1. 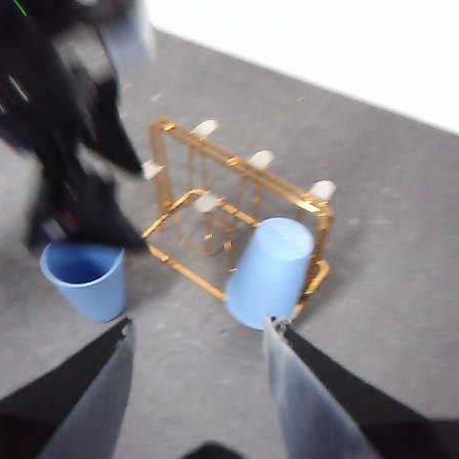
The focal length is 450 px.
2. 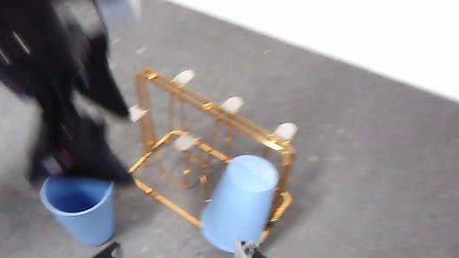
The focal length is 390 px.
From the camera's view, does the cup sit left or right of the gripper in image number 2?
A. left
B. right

A

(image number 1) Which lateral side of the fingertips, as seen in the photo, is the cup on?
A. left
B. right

A

